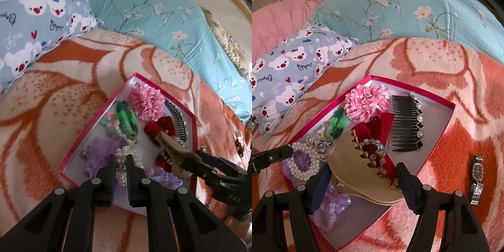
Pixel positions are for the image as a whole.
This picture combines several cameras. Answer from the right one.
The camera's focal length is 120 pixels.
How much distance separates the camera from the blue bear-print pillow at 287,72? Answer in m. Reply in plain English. Looks like 0.293 m.
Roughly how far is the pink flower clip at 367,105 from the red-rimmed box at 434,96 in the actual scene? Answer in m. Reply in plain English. Looks like 0.124 m.
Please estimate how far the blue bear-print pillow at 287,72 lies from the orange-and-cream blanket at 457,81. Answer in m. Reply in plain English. Around 0.492 m.
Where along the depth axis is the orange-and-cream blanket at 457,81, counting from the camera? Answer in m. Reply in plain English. That's 0.205 m.
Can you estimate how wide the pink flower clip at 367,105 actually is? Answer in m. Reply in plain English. It's about 0.079 m across.
